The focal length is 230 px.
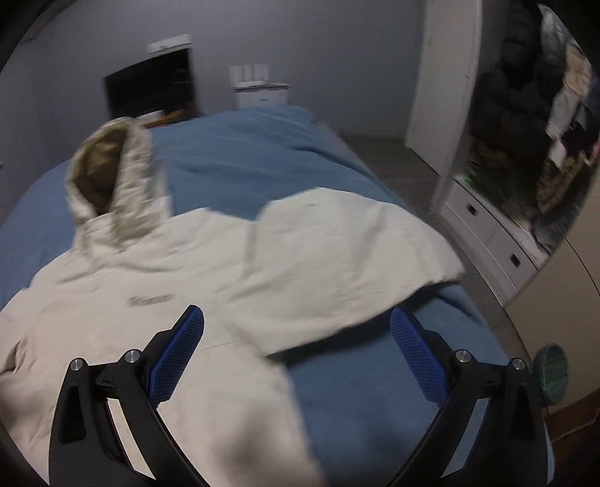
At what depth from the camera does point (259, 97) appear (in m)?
1.40

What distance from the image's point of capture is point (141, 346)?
8.77 inches

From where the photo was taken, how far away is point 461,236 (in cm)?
113.9

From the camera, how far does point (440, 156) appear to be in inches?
63.38

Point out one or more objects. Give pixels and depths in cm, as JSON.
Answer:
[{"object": "blue cover", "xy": [353, 378], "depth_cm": 21.5}, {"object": "jacket", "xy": [158, 278], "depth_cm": 29.9}]

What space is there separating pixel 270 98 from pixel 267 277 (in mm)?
1600

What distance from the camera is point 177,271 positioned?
1.003ft

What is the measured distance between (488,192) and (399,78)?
4.569ft

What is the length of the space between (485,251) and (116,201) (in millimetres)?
1490

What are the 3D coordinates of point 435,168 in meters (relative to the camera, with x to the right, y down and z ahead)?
(1.206, -0.680, 1.721)

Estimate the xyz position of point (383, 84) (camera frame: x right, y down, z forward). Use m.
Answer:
(0.748, -1.423, 1.593)

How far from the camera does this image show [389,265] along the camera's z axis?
0.26 meters

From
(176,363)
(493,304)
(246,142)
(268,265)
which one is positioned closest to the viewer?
(176,363)

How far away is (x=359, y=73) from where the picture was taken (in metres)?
1.50

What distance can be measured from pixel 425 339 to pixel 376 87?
2.18 meters

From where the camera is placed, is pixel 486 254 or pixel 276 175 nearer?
pixel 276 175

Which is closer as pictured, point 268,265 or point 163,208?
point 268,265

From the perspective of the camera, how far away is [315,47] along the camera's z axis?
4.201 feet
